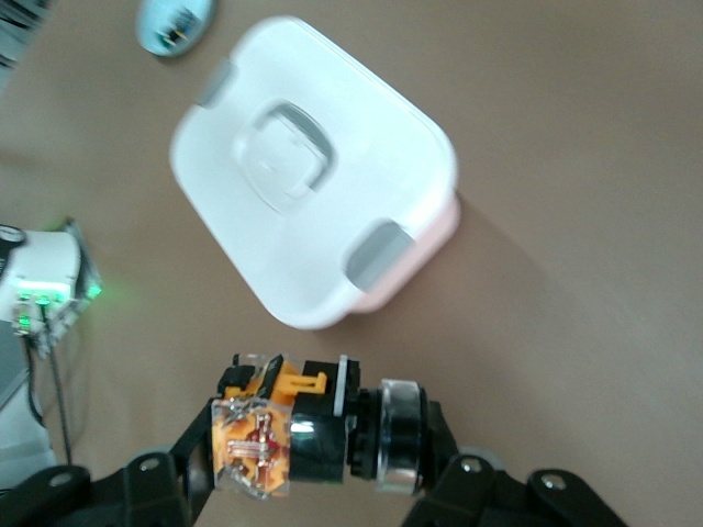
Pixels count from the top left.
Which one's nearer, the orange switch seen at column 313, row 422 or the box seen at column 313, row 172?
orange switch
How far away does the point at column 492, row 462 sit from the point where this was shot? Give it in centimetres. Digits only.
43.8
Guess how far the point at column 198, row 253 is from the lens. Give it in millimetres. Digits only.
687
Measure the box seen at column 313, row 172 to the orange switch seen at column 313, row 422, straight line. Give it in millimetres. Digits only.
330
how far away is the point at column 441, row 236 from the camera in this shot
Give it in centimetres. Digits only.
48.9
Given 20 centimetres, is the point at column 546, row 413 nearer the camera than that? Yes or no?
no
